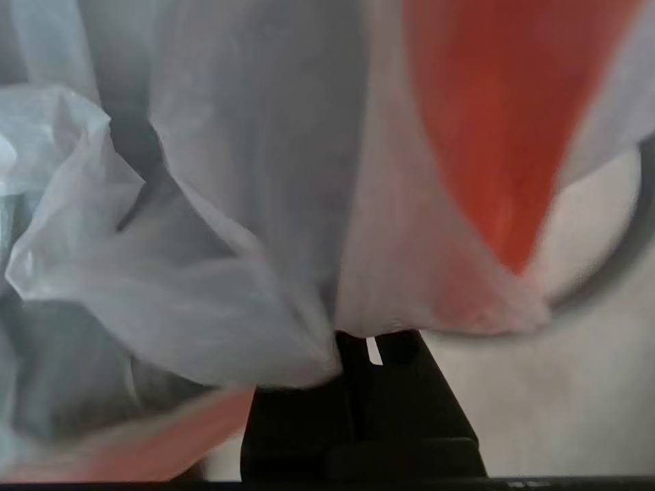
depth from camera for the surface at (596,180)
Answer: around 0.390 m
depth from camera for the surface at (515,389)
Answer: around 0.538 m
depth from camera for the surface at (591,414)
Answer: around 0.590 m
